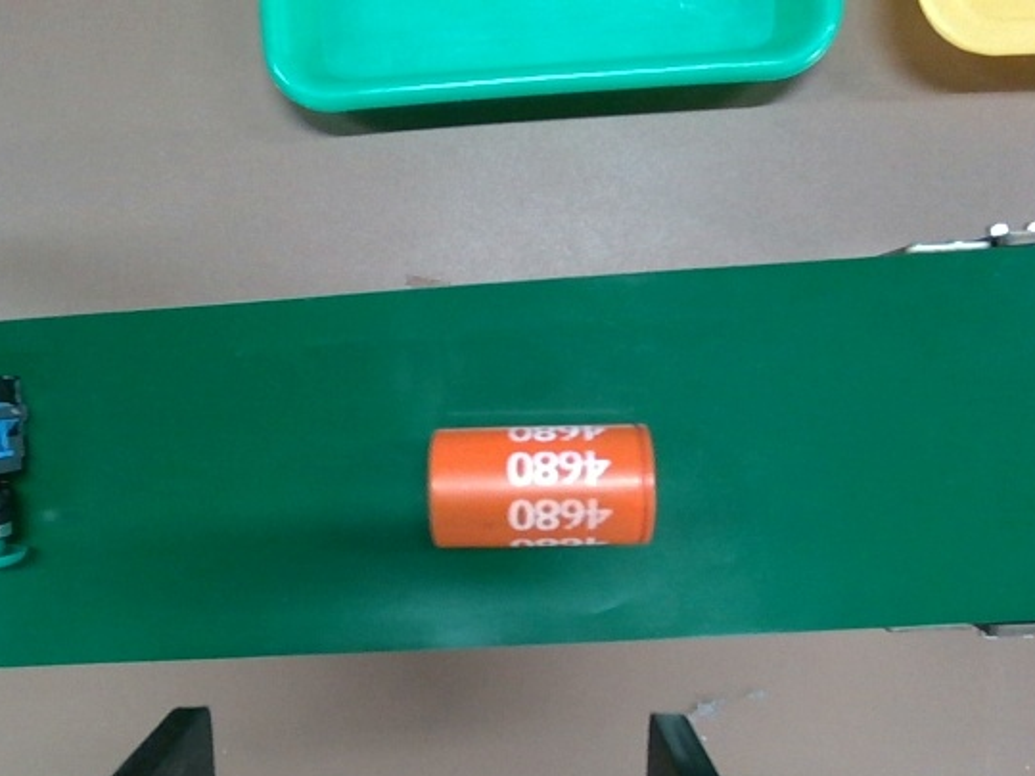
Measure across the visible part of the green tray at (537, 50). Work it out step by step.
Real size ≈ 24.3 cm
Edges: (265, 57), (819, 57)
Size in the image = 819 − 265 = 554 px
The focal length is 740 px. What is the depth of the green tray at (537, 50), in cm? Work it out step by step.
Depth = focal length × real size ÷ size in the image = 740 × 24.3 ÷ 554 = 32.5 cm
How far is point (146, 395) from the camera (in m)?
0.302
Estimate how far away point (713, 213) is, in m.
0.352
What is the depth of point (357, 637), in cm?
31.0
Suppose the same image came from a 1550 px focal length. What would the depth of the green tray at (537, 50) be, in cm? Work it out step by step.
Depth = focal length × real size ÷ size in the image = 1550 × 24.3 ÷ 554 = 68.0 cm
